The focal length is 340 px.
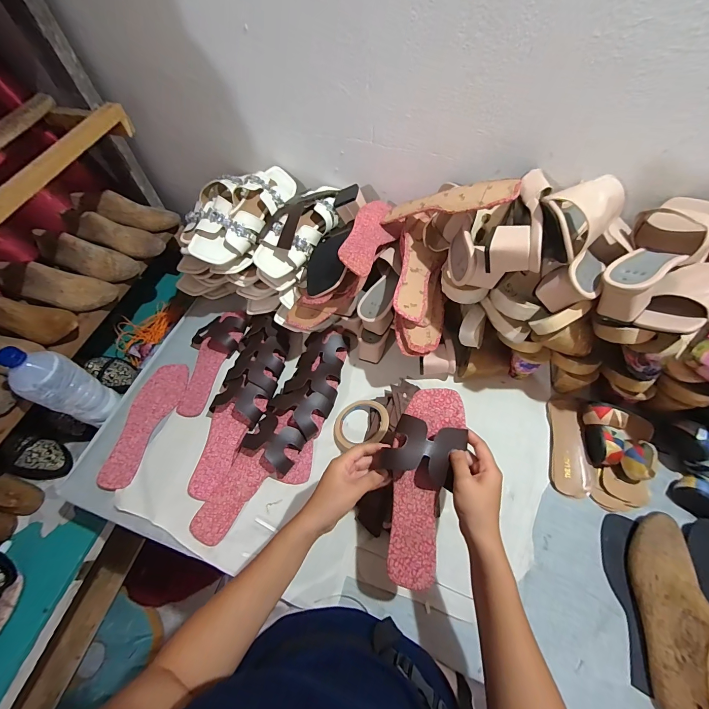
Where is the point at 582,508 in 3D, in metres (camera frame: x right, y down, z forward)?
(0.362, 0.245, 0.533)

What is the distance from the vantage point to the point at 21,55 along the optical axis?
74.5cm

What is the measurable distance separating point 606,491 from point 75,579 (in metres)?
0.990

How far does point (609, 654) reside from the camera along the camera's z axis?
449 millimetres

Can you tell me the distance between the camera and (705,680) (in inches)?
15.28

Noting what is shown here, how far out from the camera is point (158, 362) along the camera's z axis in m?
0.698

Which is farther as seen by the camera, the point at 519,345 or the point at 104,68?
the point at 104,68

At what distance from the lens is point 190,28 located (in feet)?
1.864

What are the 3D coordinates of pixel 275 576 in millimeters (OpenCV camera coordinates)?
(-87, 245, 371)

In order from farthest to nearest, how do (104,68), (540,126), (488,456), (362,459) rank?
(104,68) → (540,126) → (362,459) → (488,456)

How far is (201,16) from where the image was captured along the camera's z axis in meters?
0.539

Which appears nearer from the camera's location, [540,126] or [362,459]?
[362,459]

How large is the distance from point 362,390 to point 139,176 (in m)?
0.742

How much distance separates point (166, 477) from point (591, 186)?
0.769 metres

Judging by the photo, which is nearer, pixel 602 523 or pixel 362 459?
pixel 362 459

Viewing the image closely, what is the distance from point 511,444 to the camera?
591 mm

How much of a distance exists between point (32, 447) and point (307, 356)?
0.627 m

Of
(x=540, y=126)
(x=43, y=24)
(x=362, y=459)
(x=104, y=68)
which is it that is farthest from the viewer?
(x=104, y=68)

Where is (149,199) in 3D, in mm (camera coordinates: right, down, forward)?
(-515, -389, 842)

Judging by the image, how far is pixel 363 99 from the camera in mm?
550

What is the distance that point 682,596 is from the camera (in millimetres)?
433

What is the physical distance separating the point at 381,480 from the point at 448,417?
11.8cm

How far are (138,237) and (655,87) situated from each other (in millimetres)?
931
